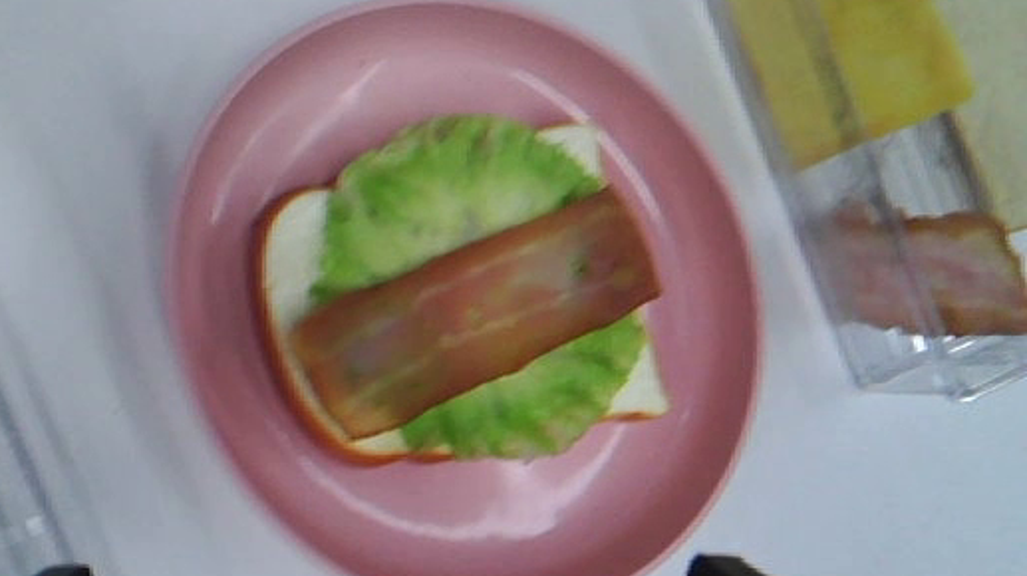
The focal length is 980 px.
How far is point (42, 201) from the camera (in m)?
0.31
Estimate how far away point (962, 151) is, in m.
0.42
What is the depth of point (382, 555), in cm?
31.7
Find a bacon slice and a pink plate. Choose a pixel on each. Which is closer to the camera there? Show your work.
Bacon slice: at (398, 346), depth ≈ 30.0 cm
Pink plate: at (481, 535), depth ≈ 33.4 cm
Compare the depths: 30.0 < 33.4
Answer: bacon slice
